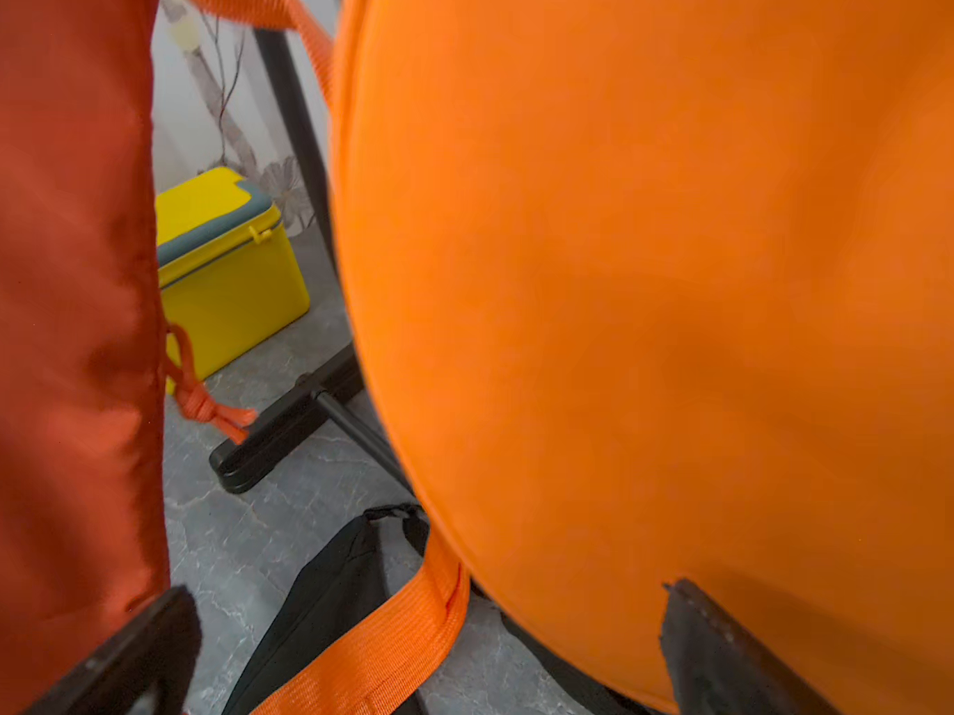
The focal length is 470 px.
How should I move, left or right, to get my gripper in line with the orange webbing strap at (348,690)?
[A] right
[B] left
B
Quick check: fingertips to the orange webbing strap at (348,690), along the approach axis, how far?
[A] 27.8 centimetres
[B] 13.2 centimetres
B
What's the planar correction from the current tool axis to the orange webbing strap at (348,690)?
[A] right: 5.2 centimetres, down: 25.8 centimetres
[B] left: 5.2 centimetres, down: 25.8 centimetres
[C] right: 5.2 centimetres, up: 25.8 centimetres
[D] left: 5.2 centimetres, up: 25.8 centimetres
B
